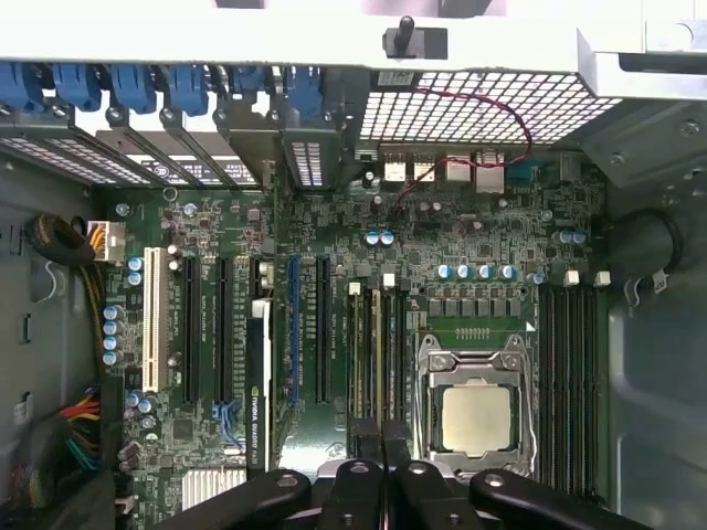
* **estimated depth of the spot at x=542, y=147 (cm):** 25.1
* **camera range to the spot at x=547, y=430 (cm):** 27.9
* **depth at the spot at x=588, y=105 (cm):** 19.3
